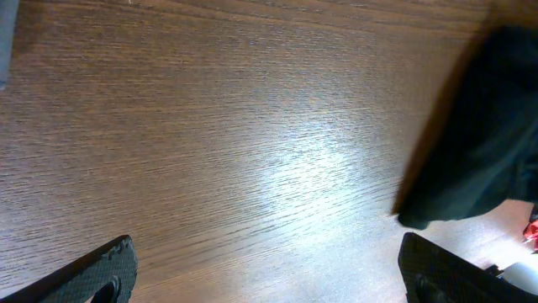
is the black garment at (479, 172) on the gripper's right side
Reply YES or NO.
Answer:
YES
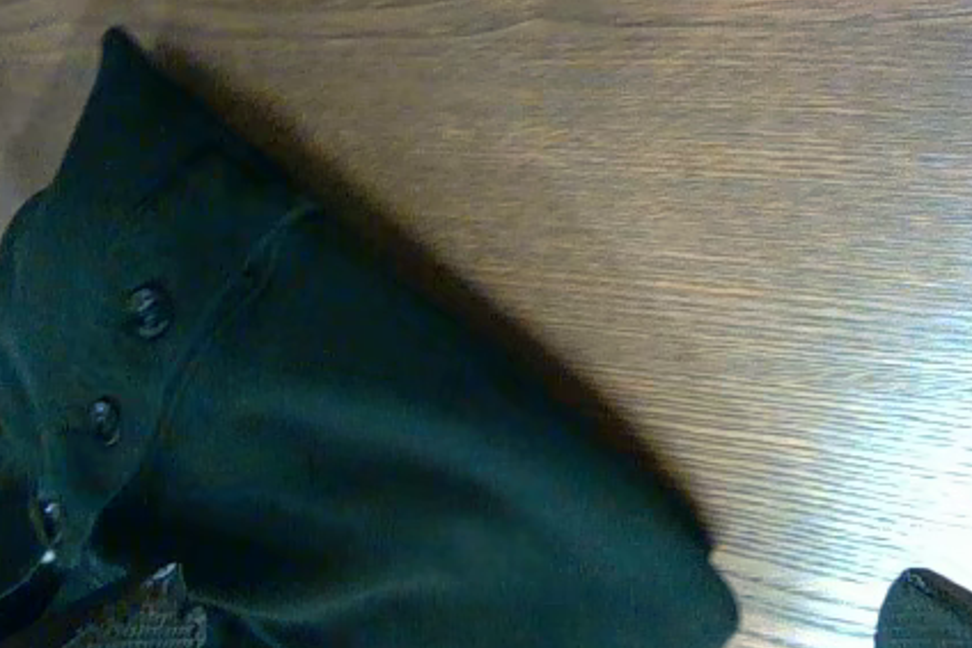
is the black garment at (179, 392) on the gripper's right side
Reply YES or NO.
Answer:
NO
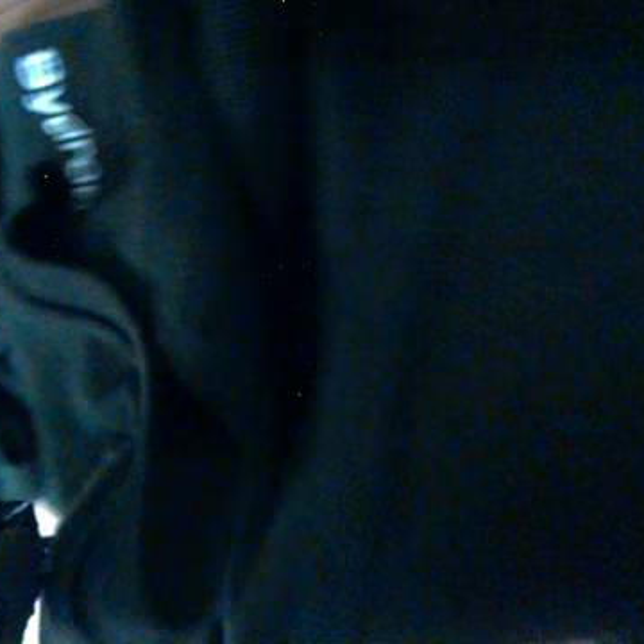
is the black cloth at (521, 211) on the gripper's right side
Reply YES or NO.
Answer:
YES
